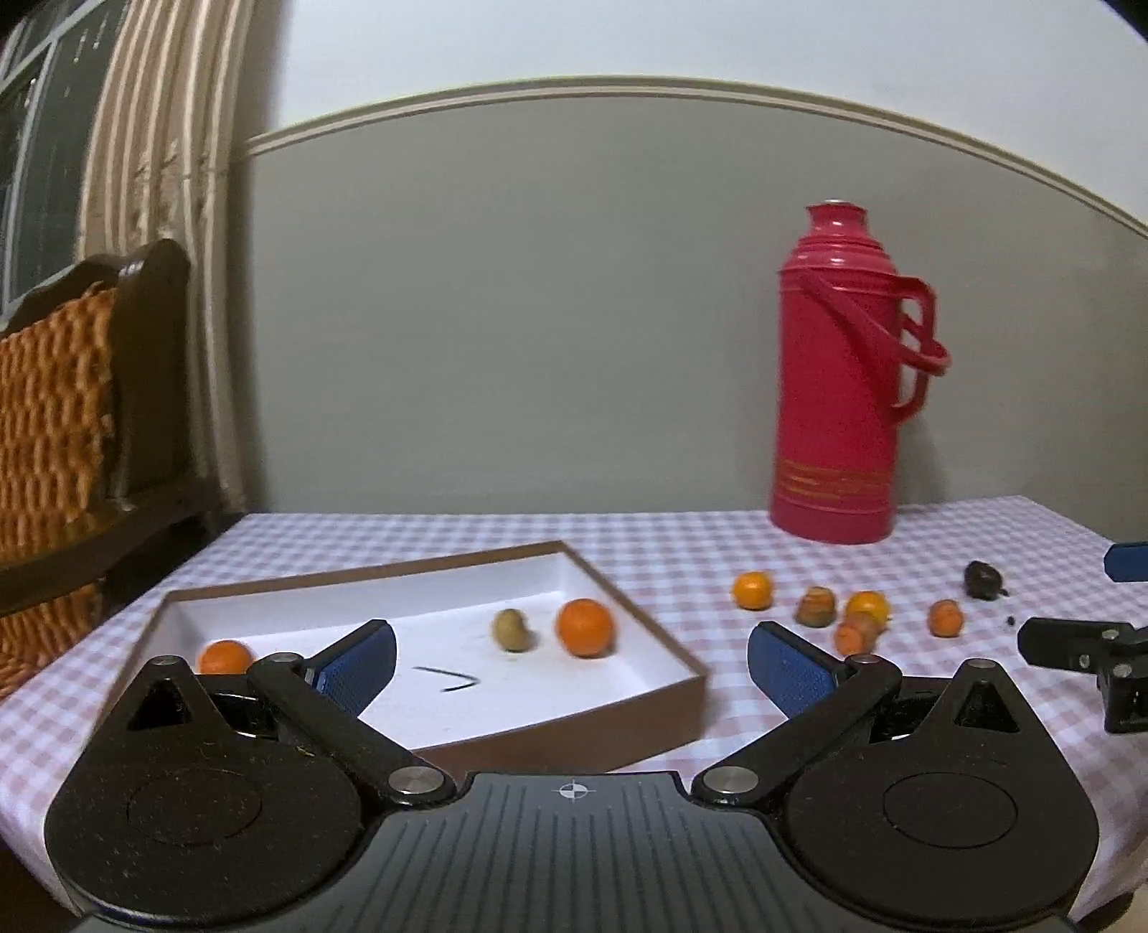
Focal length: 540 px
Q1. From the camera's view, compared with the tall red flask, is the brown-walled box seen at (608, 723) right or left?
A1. Left

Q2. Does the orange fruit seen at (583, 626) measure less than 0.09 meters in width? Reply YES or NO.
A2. YES

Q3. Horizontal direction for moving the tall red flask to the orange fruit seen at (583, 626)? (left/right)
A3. Left

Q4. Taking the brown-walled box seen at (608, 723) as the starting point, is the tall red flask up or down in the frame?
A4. Up

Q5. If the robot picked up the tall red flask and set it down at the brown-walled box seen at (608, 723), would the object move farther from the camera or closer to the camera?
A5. Closer

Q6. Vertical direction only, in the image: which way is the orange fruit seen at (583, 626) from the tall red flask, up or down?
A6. Down

